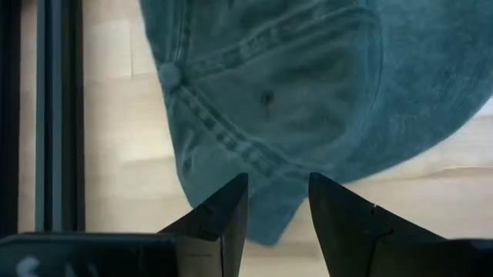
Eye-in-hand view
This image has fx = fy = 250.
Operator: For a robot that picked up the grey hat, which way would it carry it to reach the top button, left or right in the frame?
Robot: left
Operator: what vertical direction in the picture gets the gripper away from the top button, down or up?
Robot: down
